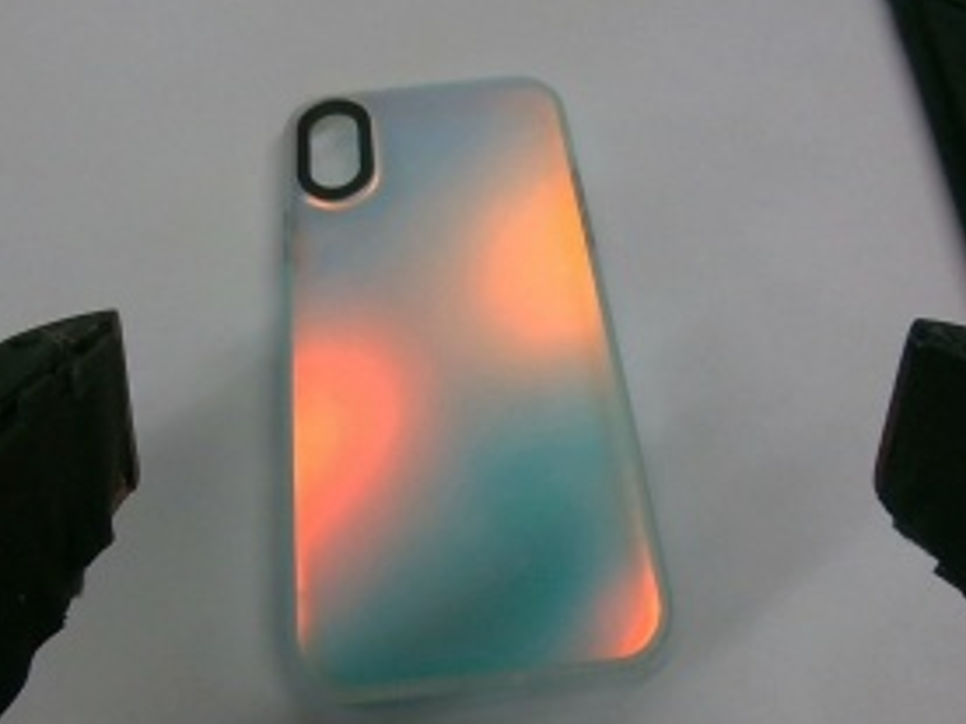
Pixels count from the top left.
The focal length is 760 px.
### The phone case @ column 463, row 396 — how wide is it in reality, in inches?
I'd put it at 3.0 in.

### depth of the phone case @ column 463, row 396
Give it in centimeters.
Approximately 16.3 cm.

